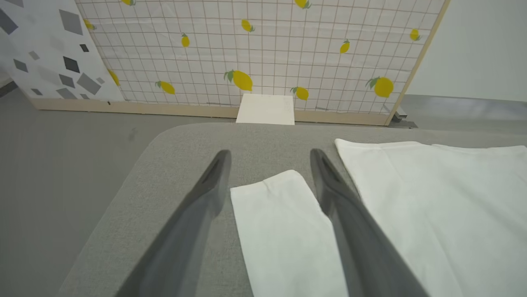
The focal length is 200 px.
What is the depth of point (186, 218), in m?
0.073
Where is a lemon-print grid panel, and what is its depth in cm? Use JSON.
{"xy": [268, 49], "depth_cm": 76.1}
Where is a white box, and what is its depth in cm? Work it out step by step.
Pixel: (265, 109)
Edges: (239, 107), (294, 110)
Size in pixels = √((294 − 239)² + (110 − 107)²) = 55 px
Real size ≈ 22.2 cm
Depth = focal length × real size ÷ size in pixels = 200 × 22.2 ÷ 55 = 80.7 cm
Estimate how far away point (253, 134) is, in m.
0.385
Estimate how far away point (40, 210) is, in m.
0.660
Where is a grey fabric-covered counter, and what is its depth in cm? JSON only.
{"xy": [164, 173], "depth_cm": 32.9}
